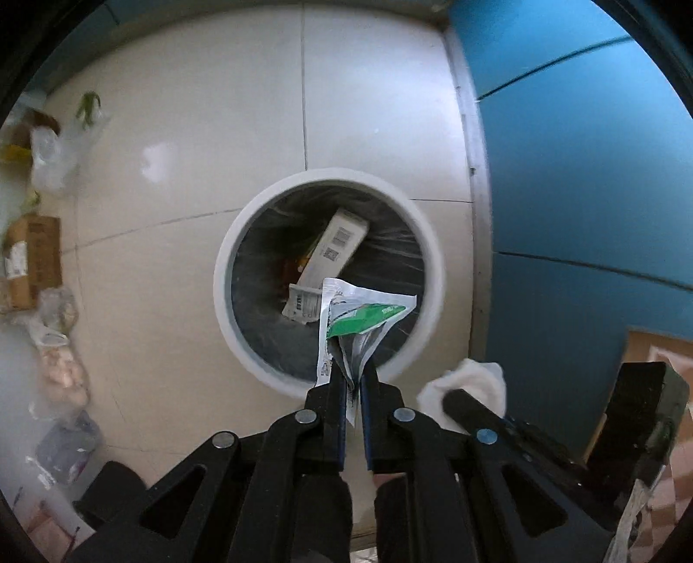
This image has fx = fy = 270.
What depth would a depth sensor at the camera report for the point at <258, 336> in centimetres? No need to be exact. Just the number. -> 29
Give the depth of the point at <281, 410> relative to the camera. Answer in centimetres. No need to be exact. Just the number. -> 55
Along the optical axis, what's the offset from the point at <271, 348> to the point at <259, 80> in centimetres? No need to be exact. Just the number. -> 9
What's the camera's distance to the point at <243, 281> in centimetres? No need to be exact. Just the number. -> 28
I need to know: is the point at <231, 379> over 100 centimeters from the camera? -> no
Quick one: depth of the point at <509, 357> in centimetres? No need to be exact. Just the number. -> 45
Measure the straight-line distance from the point at <259, 80> to the point at <243, 281>. Answer in centimetres. No need to be exact. Just the number. -> 44
